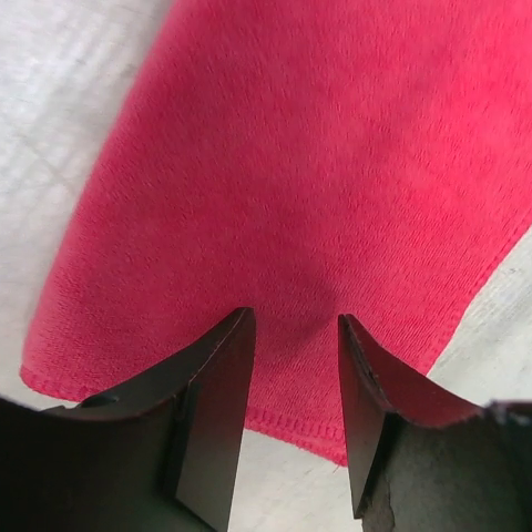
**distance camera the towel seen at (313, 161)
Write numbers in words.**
fourteen centimetres

